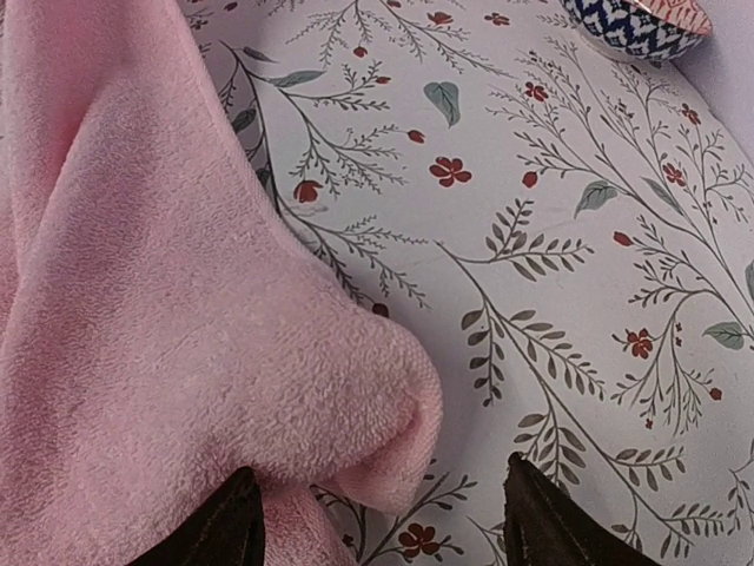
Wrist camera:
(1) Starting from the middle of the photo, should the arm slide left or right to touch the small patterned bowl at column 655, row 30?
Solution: right
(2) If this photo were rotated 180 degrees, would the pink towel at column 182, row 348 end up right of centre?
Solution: yes
